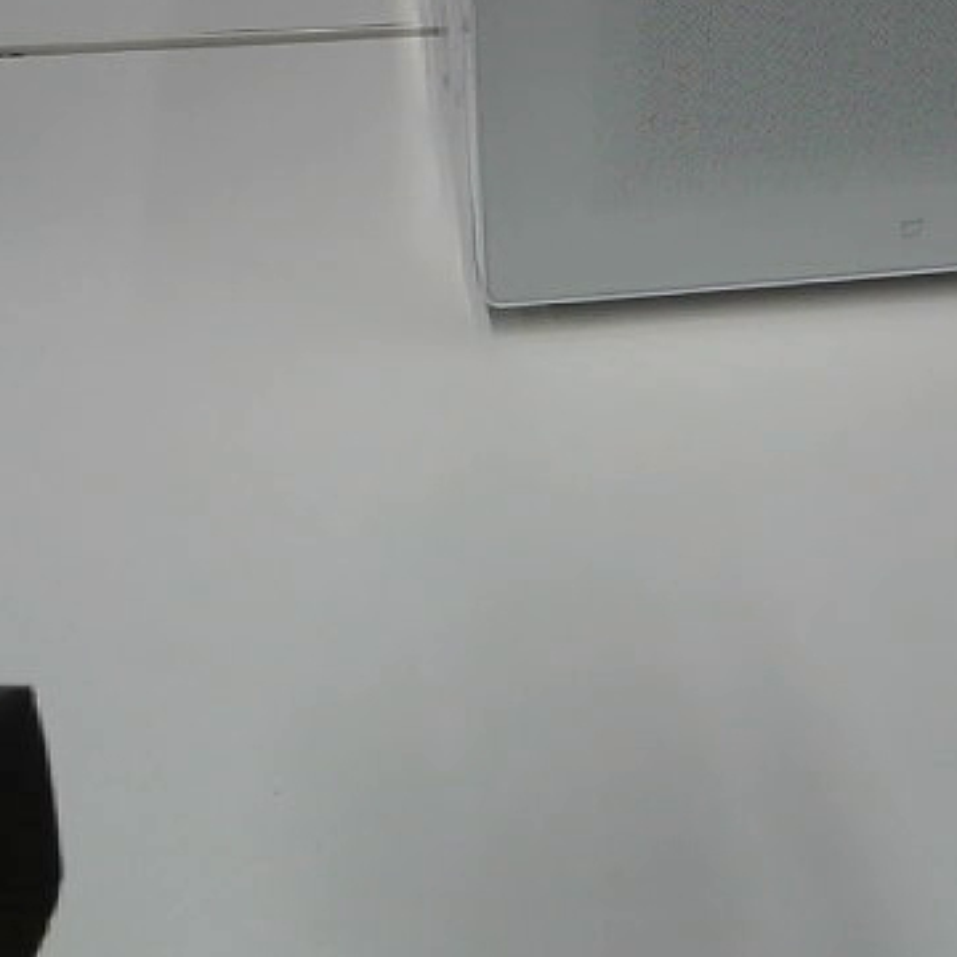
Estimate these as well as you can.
the microwave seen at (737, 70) in-plane fingertip correction	Right by 6 cm, then up by 3 cm
fingers to the microwave forward along the gripper's pointing direction	36 cm
